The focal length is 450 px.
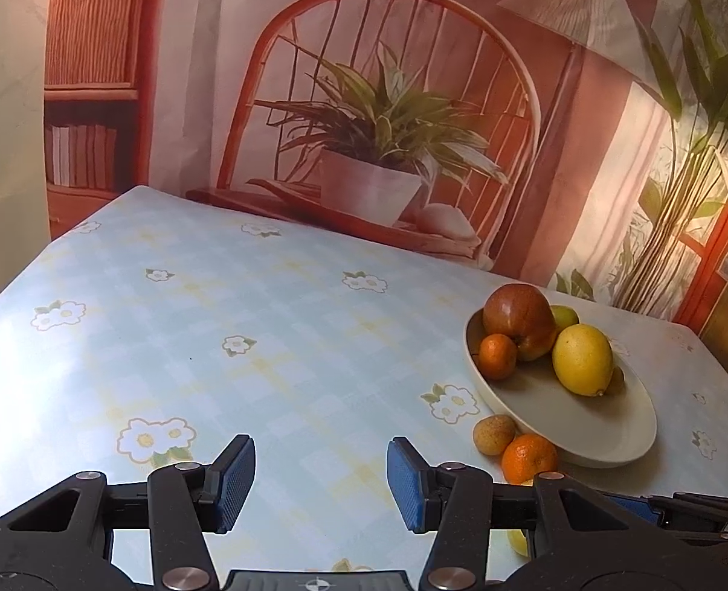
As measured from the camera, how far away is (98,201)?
0.611 m

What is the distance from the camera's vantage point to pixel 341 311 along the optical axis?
390 millimetres

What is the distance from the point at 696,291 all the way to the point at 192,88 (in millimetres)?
902

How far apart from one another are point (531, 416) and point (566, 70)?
18.34 inches

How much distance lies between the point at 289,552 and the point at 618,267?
2.278 feet

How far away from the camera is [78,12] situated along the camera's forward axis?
0.453 metres

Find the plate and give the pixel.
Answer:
(600,432)

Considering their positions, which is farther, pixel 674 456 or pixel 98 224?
pixel 98 224

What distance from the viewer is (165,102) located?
54.5 centimetres

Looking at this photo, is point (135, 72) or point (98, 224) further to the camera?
point (135, 72)

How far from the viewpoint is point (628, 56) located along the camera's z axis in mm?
492

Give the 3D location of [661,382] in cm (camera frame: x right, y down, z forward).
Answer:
(35.0, 9.0, 43.5)

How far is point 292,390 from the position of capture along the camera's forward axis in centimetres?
29.4

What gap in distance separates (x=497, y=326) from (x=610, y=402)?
0.137 meters

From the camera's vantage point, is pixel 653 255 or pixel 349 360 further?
pixel 653 255

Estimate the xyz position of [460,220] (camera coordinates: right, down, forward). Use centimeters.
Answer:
(13.9, -10.9, 63.5)

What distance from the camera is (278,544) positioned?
197 mm

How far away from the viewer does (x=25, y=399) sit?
0.217 meters
